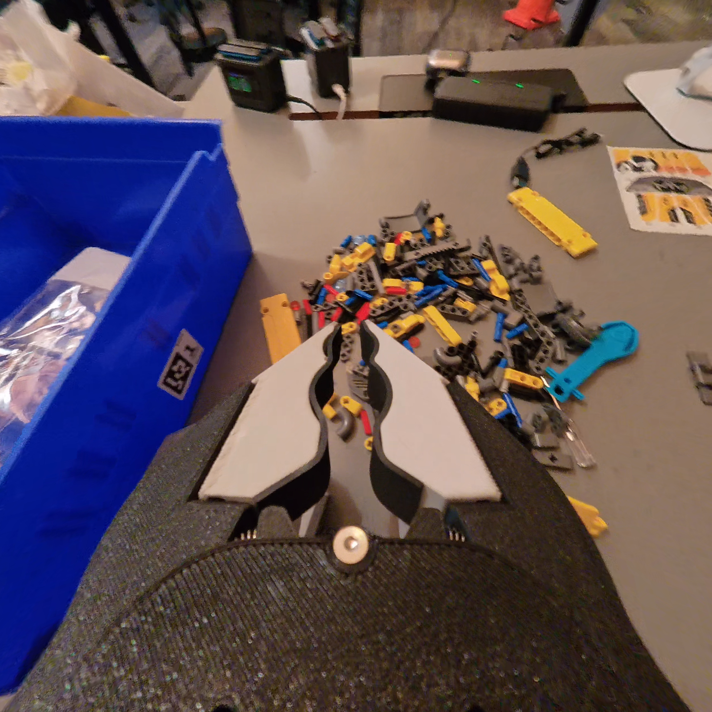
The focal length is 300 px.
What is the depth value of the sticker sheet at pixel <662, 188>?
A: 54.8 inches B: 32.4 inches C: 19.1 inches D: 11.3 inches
D

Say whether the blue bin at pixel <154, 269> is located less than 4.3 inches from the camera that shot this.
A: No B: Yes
A

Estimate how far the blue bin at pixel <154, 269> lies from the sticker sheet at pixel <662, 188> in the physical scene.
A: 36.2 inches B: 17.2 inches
B

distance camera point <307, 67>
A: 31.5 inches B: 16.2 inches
B

